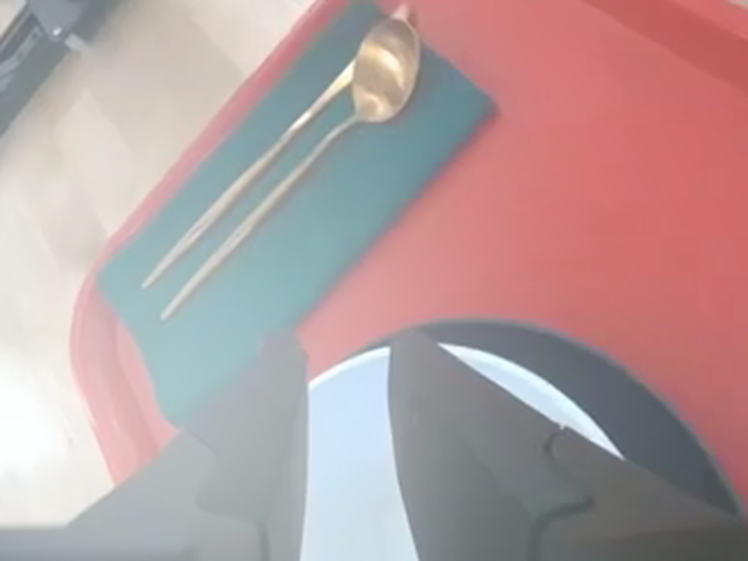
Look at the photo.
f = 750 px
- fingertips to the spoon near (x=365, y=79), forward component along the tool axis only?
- ~12.1 inches
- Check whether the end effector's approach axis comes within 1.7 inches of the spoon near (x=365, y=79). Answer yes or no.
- Yes
